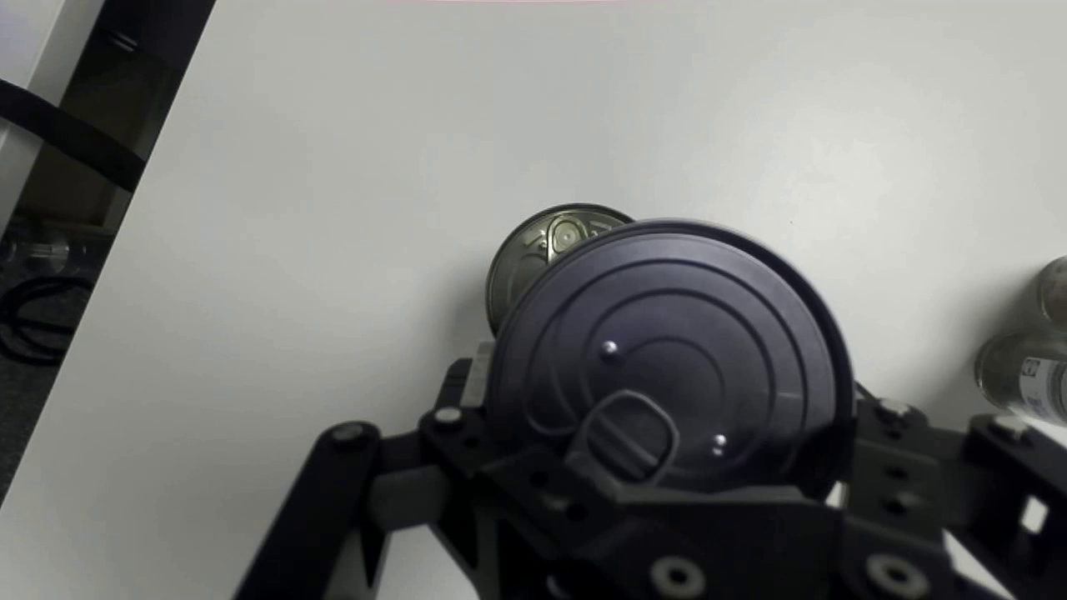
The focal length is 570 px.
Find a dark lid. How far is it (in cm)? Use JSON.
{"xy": [668, 330], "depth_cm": 13.3}
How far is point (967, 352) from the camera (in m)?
0.309
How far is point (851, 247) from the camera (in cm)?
31.5
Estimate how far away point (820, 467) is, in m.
0.129
